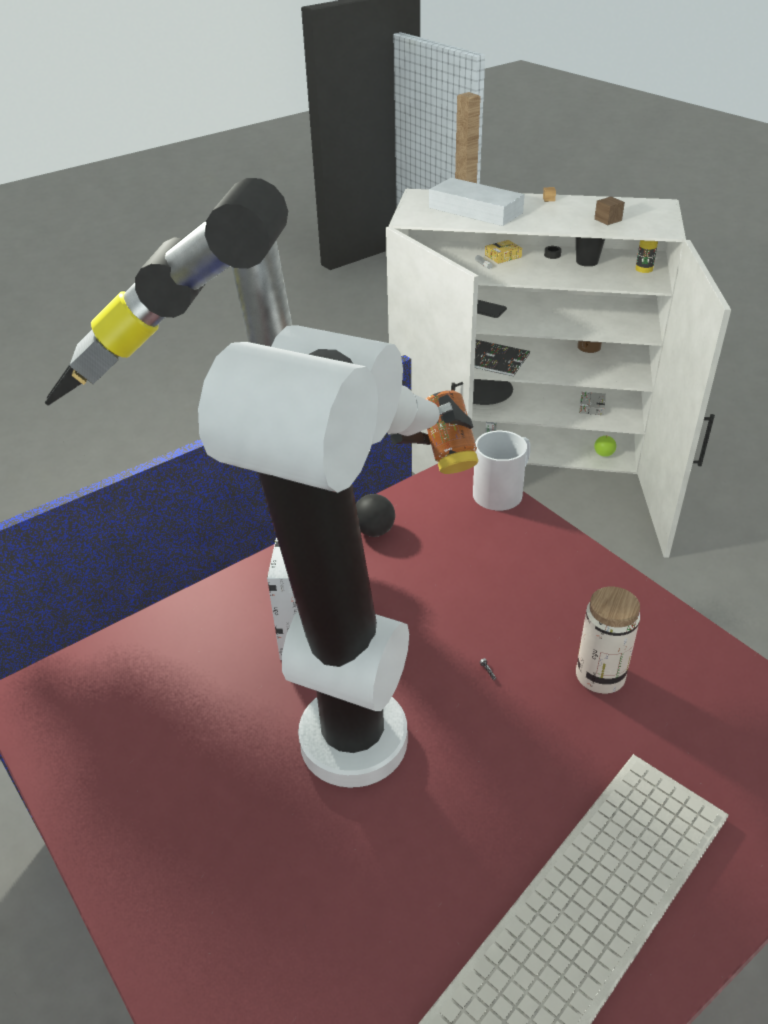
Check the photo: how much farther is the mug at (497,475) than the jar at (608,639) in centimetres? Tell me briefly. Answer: by 34cm
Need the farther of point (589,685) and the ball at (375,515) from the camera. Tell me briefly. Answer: The ball at (375,515) is the more distant one.
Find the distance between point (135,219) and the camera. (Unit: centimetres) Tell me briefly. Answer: Approximately 437cm.
